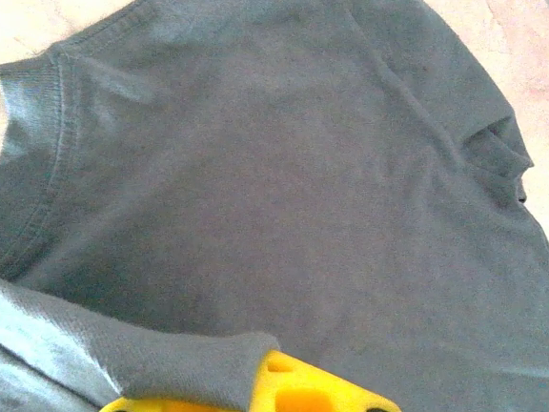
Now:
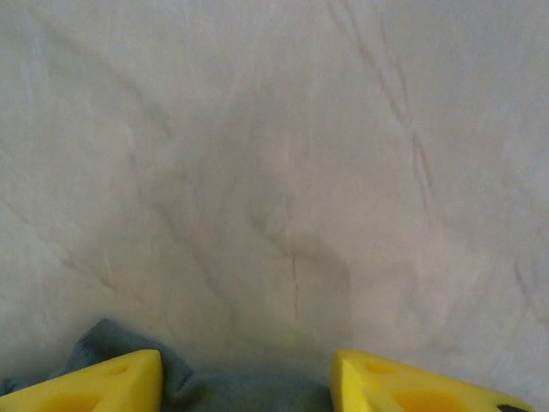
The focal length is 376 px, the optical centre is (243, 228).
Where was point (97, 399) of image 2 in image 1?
on the gripper
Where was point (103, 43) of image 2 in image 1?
out of view
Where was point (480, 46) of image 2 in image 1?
out of view
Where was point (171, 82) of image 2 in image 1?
out of view
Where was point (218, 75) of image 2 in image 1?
out of view
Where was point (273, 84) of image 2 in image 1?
out of view
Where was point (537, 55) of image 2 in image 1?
out of view
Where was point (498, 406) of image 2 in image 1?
on the gripper
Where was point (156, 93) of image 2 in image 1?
out of view
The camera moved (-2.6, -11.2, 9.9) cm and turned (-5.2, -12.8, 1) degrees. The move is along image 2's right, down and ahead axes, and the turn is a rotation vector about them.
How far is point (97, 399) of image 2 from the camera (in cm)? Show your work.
In image 1: it moves with the camera, so can't triangulate
Estimated depth ≈ 6.9 cm
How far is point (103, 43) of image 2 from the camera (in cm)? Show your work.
In image 1: out of view, so can't triangulate
Estimated depth ≈ 7.8 cm
